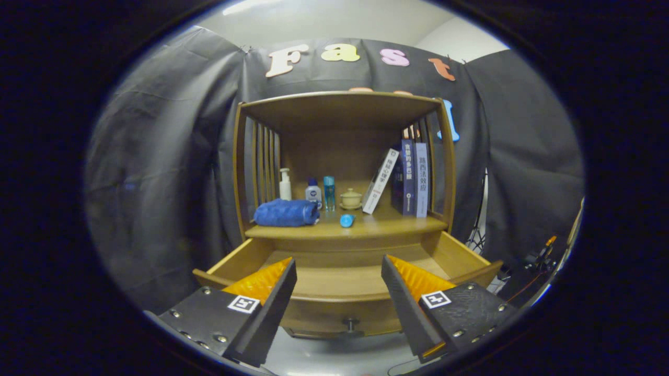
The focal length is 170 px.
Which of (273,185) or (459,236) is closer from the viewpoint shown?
(273,185)

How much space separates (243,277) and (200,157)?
644mm

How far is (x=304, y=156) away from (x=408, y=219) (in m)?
0.501

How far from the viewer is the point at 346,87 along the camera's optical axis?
732mm

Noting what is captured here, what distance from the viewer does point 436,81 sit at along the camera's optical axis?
2.388ft

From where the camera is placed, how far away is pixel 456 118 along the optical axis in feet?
2.431

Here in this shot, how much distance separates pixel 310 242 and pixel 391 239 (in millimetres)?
253

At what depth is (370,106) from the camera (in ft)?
1.406

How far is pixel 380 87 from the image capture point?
736mm

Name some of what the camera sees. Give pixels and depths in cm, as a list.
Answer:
- countertop (398, 225): 41.9 cm
- lidded cup (350, 198): 61.2 cm
- folded blue towel (287, 213): 43.1 cm
- white pump bottle (284, 184): 61.2 cm
- small white bottle (312, 191): 64.7 cm

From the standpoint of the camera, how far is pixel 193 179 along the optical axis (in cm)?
54.7

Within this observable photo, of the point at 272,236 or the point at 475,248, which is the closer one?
the point at 272,236

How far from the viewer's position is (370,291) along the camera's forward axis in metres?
0.306

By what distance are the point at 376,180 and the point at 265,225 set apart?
0.381m

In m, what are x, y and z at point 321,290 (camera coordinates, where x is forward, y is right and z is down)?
(0.315, -0.037, 0.236)

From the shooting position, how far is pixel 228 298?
0.061 m

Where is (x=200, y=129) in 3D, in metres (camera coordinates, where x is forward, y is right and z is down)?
(0.537, -0.637, -0.346)

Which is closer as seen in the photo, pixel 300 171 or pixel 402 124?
pixel 402 124
